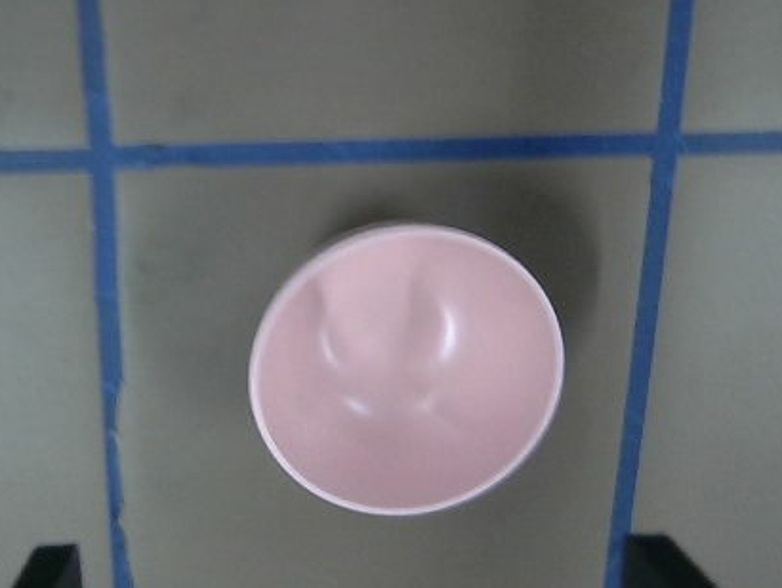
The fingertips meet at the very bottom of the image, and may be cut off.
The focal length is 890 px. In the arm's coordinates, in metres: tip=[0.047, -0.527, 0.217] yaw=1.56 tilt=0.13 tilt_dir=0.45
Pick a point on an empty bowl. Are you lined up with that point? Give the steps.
Empty bowl: at (409, 369)
Spot straight below the gripper: (288, 296)
Error right in the picture ≈ 0.054 m
Error up in the picture ≈ -0.046 m
Picture right, in the arm's axes = (cos(yaw), sin(yaw)) = (cos(1.56), sin(1.56)) = (0.011, 1.000)
Picture up, in the arm's axes = (-sin(yaw), cos(yaw)) = (-1.000, 0.011)
Move = error right * picture right + error up * picture up = 0.054 * (0.011, 1.000) + (-0.046) * (-1.000, 0.011) = (0.047, 0.053) m
Target = tip + move = (0.047, -0.527) + (0.047, 0.053) = (0.094, -0.474) m
Length of the move = sqrt(0.047^2 + 0.053^2) = 0.071 m
Lined up (within 0.02 m)? 0.071 >= 0.02, so no
